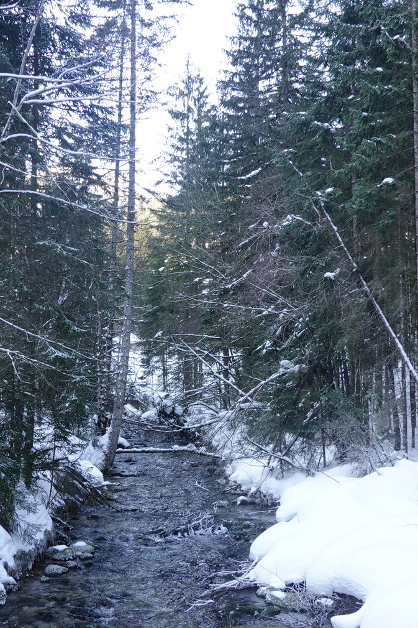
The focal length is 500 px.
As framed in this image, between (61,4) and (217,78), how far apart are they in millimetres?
8793

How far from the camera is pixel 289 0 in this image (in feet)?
55.8

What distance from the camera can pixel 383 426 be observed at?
12.4 metres

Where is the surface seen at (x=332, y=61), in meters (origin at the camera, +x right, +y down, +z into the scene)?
(2.87, -5.92, 12.74)

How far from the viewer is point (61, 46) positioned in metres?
12.8

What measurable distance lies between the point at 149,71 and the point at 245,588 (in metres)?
13.0

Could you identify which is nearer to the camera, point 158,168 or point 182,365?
point 158,168

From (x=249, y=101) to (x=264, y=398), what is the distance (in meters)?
10.5

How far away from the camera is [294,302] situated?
13.0 m

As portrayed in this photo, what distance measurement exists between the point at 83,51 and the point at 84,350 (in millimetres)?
6615

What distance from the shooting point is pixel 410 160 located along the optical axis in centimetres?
1197

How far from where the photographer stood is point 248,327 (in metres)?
14.1

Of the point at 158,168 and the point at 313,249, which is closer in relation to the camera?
the point at 313,249

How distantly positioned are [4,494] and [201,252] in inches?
409

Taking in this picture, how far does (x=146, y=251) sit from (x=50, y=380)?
19085 millimetres

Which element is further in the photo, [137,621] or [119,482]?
[119,482]

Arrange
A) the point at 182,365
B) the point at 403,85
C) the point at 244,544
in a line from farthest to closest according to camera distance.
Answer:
1. the point at 182,365
2. the point at 403,85
3. the point at 244,544

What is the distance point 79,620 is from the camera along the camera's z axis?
6265mm

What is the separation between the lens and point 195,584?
7.50 m

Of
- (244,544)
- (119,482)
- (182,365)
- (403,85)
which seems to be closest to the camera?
(244,544)

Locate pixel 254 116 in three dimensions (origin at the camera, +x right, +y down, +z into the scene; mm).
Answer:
(1467, -6545, 17611)

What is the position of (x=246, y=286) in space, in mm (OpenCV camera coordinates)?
(987, -695, 14092)

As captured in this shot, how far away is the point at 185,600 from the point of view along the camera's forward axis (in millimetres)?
6957
